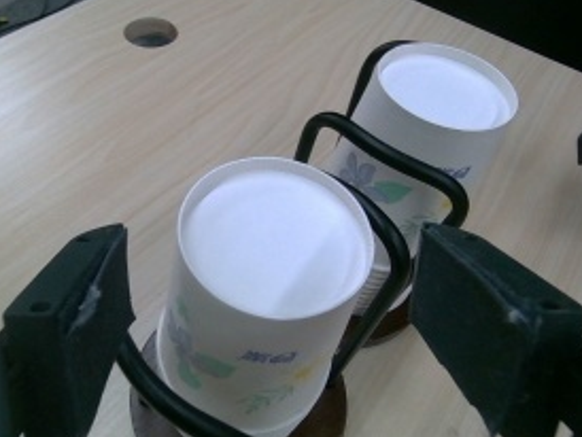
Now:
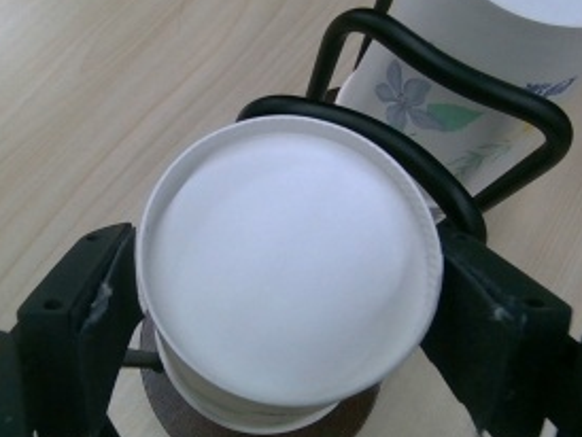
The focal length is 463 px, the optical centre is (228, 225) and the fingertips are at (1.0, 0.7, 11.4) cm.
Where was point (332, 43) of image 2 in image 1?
[308, 134]
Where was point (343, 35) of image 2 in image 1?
[316, 128]
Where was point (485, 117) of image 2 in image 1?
[415, 192]
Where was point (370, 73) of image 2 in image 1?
[336, 162]
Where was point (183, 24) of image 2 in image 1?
[194, 133]
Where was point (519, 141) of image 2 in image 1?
[443, 217]
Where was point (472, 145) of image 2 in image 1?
[408, 215]
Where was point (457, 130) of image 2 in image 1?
[396, 202]
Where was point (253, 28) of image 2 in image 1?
[250, 142]
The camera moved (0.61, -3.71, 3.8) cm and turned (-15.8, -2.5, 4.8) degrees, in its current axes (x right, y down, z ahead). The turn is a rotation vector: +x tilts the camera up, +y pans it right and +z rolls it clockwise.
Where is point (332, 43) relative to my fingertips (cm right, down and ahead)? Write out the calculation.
In image 1: (308, 134)
Lens distortion: small
With the camera's turn undone = (308, 134) rotated by (15.8, 2.5, -4.8) degrees = (324, -20)
Disparity in y = -20 − 43 = -63 px
Pixels from centre = -20 − 225 = -245 px
Depth = (focal length × move down − pixels from centre × move ahead) / disparity = (463 × (-3.71) − (-245) × 3.8) / (-63) = (-1717.73 − (-931)) / (-63) = -786.73 / (-63) = 12.5 cm
Right of the camera = (x − centre x) × depth / focal length = (332 − 228) × 12.5 / 463 = 2.8 cm
Down from the camera = (y − centre y) × depth / focal length = (43 − 225) × 12.5 / 463 = -4.9 cm
Offset = (right, down, depth) − fingertips = (2.8, -4.9, 12.5) − (1.0, 0.7, 11.4) = (1.8, -5.6, 1.1) cm
Between the fingers? no
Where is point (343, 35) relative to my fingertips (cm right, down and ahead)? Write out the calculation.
In image 1: (316, 128)
Lens distortion: small
With the camera's turn undone = (316, 128) rotated by (15.8, 2.5, -4.8) degrees = (333, -28)
Disparity in y = -28 − 35 = -63 px
Pixels from centre = -28 − 225 = -253 px
Depth = (focal length × move down − pixels from centre × move ahead) / disparity = (463 × (-3.71) − (-253) × 3.8) / (-63) = (-1717.73 − (-961.4)) / (-63) = -756.33 / (-63) = 12.0 cm
Right of the camera = (x − centre x) × depth / focal length = (343 − 228) × 12.0 / 463 = 3.0 cm
Down from the camera = (y − centre y) × depth / focal length = (35 − 225) × 12.0 / 463 = -4.9 cm
Offset = (right, down, depth) − fingertips = (3.0, -4.9, 12.0) − (1.0, 0.7, 11.4) = (2.0, -5.6, 0.6) cm
Between the fingers? no
